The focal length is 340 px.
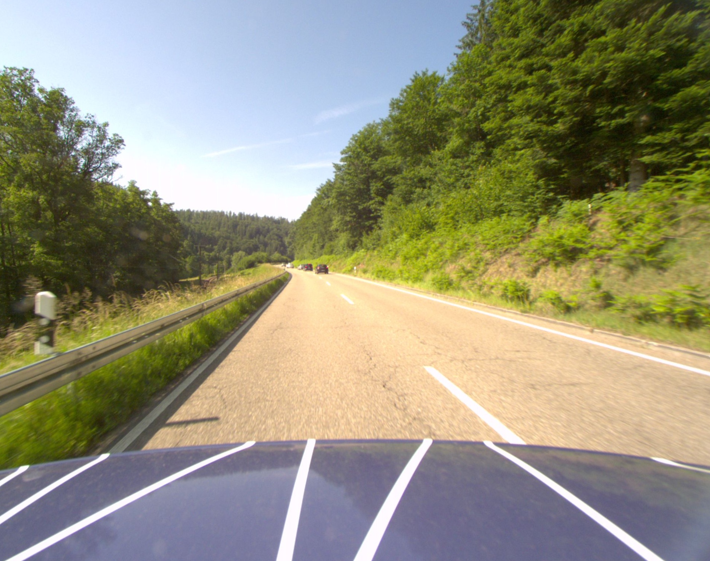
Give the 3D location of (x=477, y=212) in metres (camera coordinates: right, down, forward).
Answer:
(7.02, -4.05, 21.33)

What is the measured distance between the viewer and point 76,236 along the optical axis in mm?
35413

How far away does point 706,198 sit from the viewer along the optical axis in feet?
30.8

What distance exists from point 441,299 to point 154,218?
73.6 meters

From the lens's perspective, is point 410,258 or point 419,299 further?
point 410,258

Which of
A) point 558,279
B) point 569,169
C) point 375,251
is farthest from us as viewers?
point 375,251

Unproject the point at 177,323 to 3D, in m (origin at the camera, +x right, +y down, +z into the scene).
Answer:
(-3.11, 0.75, 5.64)

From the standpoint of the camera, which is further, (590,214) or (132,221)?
(132,221)

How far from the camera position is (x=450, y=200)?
25401mm

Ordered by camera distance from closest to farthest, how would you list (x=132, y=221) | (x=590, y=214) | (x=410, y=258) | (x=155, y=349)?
(x=155, y=349), (x=590, y=214), (x=410, y=258), (x=132, y=221)

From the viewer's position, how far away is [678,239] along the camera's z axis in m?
8.47

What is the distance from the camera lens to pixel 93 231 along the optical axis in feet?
159

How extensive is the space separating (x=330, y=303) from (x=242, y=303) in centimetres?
381

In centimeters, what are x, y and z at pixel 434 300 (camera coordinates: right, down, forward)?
(311, 79, 1462)

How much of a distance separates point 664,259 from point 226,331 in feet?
31.9

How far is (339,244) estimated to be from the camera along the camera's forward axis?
241 feet

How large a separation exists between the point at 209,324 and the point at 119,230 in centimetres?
5738

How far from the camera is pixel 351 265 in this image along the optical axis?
4721 cm

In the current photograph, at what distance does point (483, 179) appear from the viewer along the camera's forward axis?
2147cm

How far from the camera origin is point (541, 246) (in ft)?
37.6

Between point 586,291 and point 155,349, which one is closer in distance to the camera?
point 155,349

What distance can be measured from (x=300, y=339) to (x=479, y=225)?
13778 millimetres

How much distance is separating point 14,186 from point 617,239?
51.6 m
